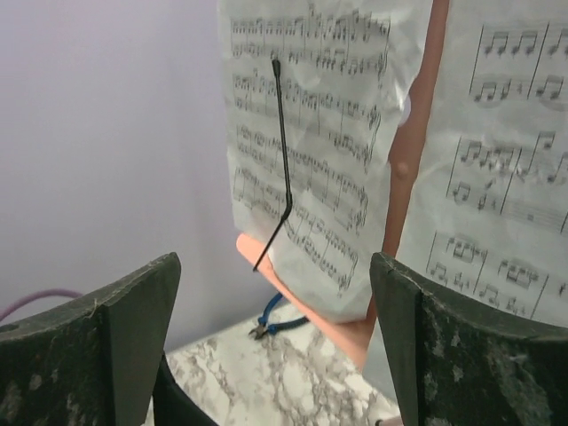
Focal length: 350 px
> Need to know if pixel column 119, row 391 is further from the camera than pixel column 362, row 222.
no
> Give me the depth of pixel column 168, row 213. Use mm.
about 688 mm
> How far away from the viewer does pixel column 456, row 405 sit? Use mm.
about 74 mm
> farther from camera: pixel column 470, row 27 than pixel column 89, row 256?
no
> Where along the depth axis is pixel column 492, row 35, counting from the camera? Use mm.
about 131 mm
